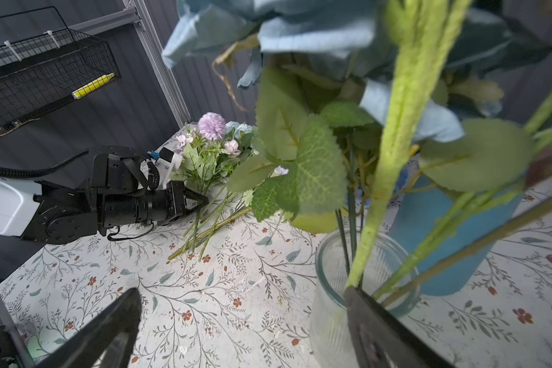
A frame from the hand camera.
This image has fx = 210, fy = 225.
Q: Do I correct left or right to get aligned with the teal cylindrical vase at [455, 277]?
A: Relative to the gripper, the teal cylindrical vase at [455, 277] is on the right.
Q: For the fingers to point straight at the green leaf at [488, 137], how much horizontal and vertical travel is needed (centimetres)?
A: For a straight-on approach to the green leaf at [488, 137], shift the end effector 10.8 cm to the right and 6.2 cm up.
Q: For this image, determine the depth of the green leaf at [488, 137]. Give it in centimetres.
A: The z-distance from the camera to the green leaf at [488, 137] is 9.1 cm.
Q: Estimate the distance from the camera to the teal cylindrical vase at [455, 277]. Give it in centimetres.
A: The camera is separated from the teal cylindrical vase at [455, 277] by 25.5 cm.
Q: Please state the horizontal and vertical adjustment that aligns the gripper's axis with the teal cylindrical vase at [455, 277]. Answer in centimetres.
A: Aligning the claw with the teal cylindrical vase at [455, 277] in the gripper frame takes 26.1 cm to the right and 12.7 cm down.
